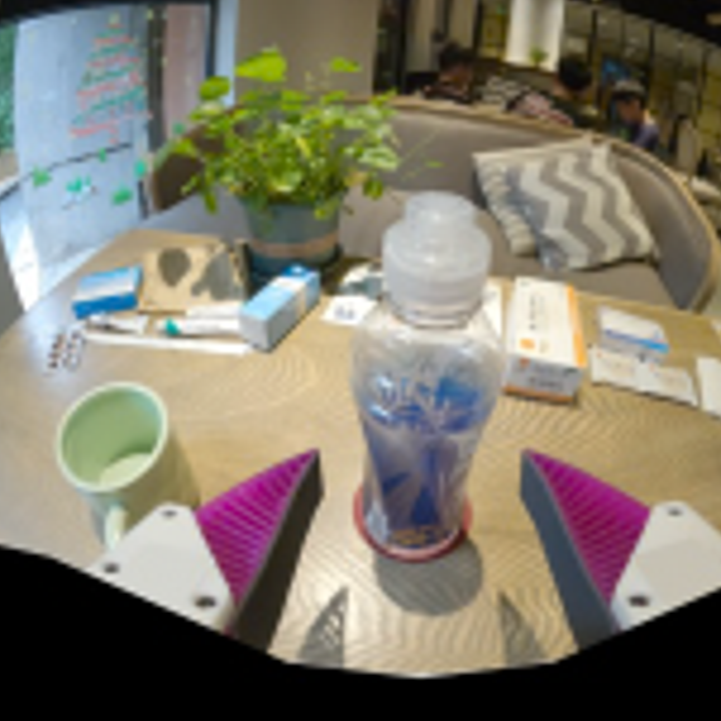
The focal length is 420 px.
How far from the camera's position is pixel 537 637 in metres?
0.22

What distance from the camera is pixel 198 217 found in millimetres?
1157

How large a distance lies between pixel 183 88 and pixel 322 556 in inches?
71.10

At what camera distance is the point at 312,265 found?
531 mm

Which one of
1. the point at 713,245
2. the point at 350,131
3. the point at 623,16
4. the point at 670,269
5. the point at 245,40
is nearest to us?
the point at 350,131

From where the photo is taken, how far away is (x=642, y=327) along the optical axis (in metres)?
0.46

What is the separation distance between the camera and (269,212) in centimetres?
46.9

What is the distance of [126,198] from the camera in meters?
1.30

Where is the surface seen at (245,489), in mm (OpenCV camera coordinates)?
(-37, 41, 125)

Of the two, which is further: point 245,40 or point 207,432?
point 245,40

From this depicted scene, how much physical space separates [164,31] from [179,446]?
1663mm

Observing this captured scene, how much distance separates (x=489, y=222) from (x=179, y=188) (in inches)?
40.94

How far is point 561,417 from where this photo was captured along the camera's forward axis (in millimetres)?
376

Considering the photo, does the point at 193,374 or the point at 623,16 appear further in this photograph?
the point at 623,16

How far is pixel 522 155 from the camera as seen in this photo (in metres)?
1.13

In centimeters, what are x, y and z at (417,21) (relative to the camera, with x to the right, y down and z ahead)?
(47.7, -356.4, 332.0)

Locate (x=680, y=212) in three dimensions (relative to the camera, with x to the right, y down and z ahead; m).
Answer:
(0.950, -0.416, 0.917)

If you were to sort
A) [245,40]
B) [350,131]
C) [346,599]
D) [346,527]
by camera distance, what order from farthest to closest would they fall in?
[245,40]
[350,131]
[346,527]
[346,599]

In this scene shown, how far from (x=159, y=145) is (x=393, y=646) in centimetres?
174.9

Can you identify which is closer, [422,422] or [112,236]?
[422,422]

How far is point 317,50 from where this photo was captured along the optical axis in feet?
6.51

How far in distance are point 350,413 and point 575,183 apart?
1.06 metres

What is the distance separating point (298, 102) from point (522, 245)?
2.777ft
